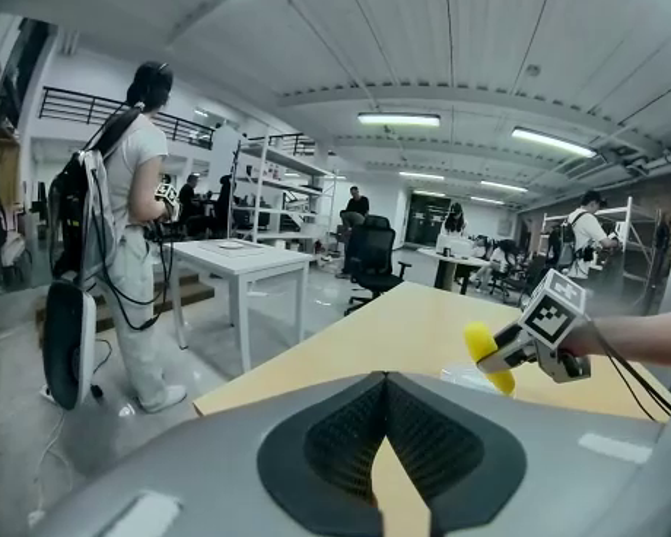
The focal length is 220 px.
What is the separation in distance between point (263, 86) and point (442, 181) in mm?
4024

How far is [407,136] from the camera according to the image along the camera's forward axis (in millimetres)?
3716

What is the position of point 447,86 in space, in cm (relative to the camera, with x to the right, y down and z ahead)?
(123.1, -220.4, 194.8)

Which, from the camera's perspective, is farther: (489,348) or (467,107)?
(467,107)

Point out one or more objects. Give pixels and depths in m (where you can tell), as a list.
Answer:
- person (133, 229)
- corn cob (477, 337): 0.315 m

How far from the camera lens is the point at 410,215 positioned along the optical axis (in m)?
4.849

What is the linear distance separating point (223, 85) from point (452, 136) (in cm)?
369.2

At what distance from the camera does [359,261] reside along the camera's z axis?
226.5 cm

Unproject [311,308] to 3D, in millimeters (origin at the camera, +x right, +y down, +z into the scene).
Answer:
(-279, 454, 2502)

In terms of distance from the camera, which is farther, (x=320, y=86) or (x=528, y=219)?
(x=528, y=219)

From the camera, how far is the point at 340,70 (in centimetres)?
216.0

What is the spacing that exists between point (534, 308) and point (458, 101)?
2.882m

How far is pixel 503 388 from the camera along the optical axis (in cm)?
27.9

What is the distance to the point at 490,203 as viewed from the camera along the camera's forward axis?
13.487 feet

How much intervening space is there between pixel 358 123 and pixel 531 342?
14.419 ft

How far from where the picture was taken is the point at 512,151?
9.584 ft

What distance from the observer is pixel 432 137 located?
3.516 m

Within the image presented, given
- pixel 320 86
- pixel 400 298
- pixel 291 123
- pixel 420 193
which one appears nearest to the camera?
pixel 400 298
